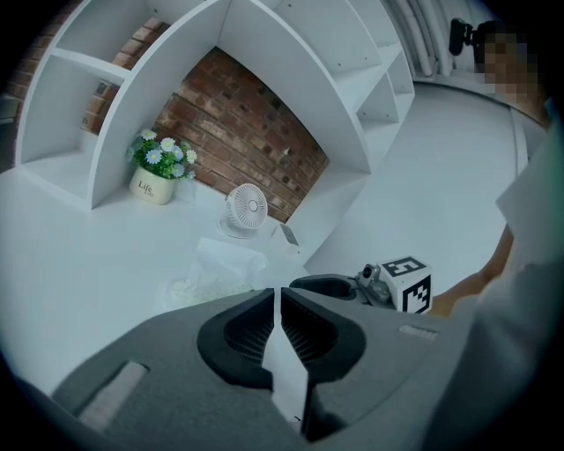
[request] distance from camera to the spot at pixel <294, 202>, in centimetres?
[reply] I'd say 78.2 centimetres.
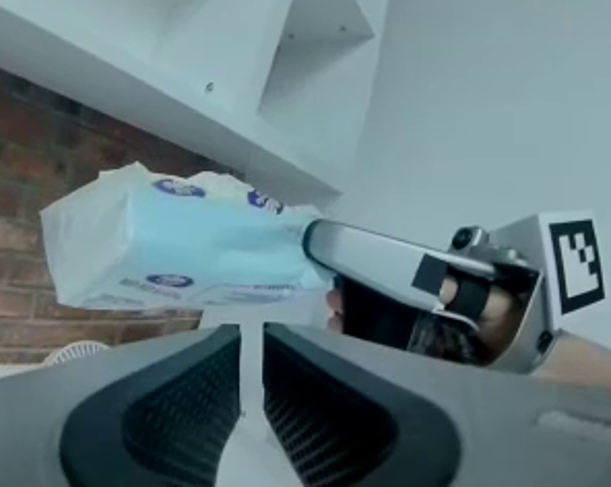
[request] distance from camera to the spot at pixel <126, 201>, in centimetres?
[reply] I'd say 8.7 centimetres.
